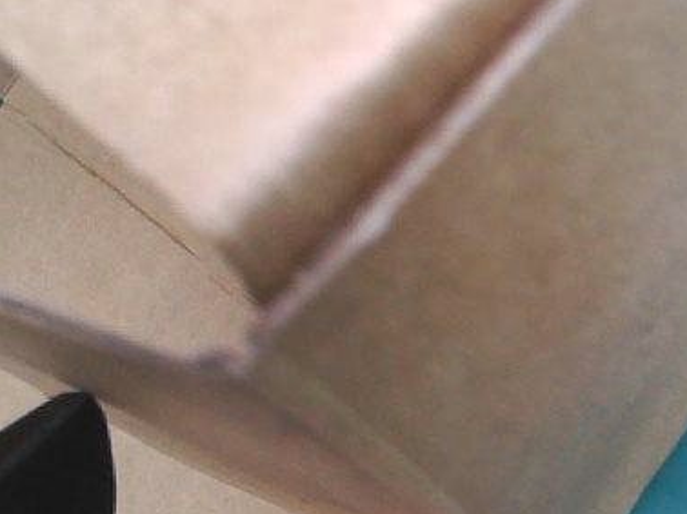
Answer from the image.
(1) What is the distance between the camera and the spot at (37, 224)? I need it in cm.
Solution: Around 35.2 cm.
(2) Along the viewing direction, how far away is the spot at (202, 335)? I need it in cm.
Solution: Around 30.8 cm.
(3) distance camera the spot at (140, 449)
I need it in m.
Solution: Around 0.306 m.
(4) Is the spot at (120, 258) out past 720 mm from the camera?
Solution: No.
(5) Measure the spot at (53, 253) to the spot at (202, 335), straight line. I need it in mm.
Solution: Around 76 mm.
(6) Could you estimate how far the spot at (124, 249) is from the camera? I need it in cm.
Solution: Around 33.1 cm.
